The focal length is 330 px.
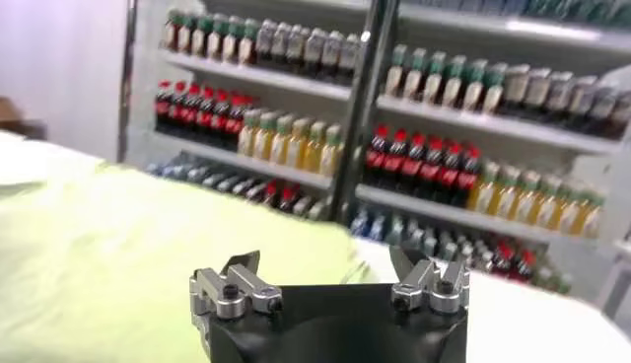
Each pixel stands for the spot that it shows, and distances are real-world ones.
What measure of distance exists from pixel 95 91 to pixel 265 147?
122.5cm

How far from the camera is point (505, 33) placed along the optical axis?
783mm

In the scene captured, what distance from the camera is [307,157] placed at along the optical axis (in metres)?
0.928

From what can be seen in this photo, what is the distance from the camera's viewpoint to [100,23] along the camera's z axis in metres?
1.517

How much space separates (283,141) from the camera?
931mm

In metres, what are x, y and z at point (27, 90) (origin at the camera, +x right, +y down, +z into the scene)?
(-1.451, -0.472, 1.611)

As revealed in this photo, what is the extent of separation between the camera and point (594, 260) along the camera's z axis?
1119mm

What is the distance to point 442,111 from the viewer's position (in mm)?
831

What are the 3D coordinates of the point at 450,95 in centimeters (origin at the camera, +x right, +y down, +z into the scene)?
(33.5, -23.0, 83.3)

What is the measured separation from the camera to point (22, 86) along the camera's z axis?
1.605 metres

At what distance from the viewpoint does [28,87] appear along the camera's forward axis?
5.272ft

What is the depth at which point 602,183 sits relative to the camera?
44.59 inches

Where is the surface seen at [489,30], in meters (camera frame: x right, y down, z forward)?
(0.414, -0.377, 0.789)
